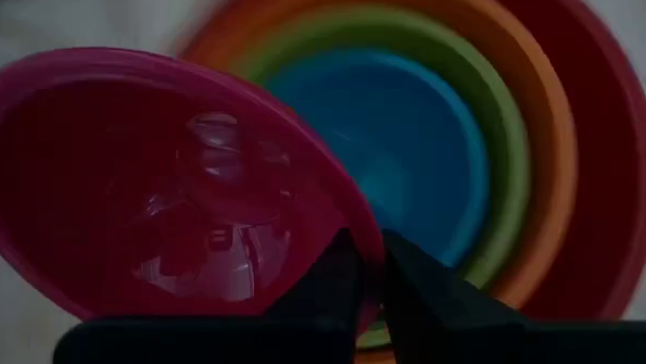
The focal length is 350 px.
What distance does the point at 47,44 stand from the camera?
0.41 m

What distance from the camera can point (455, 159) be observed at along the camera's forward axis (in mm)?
190

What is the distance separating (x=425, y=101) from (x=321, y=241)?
0.12 m

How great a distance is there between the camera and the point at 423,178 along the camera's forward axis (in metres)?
0.20

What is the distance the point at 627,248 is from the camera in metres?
0.13

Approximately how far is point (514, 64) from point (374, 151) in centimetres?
9.1

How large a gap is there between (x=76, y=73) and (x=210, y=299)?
84 mm

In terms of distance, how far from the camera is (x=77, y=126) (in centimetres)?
10.8

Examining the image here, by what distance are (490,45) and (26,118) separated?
0.20 meters

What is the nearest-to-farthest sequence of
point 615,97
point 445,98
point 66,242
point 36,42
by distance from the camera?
point 66,242, point 615,97, point 445,98, point 36,42

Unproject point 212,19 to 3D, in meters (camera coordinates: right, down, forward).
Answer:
(-0.068, -0.101, 0.219)

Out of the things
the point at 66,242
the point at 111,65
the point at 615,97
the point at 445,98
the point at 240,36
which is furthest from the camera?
the point at 240,36

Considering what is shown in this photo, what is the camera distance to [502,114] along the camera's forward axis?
175 millimetres

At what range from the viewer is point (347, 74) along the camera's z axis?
0.22 m

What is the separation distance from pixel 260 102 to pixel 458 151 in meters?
0.14

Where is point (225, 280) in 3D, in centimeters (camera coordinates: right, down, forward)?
(-3.6, 3.6, 12.9)

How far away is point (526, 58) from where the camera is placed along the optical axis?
16.6cm

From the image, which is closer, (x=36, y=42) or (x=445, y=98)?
(x=445, y=98)

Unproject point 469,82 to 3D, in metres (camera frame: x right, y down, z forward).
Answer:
(0.079, -0.054, 0.187)

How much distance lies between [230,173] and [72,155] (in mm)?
50

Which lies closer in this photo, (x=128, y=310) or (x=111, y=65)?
(x=111, y=65)

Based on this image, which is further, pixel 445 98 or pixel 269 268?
pixel 445 98

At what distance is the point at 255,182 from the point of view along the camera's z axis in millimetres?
120
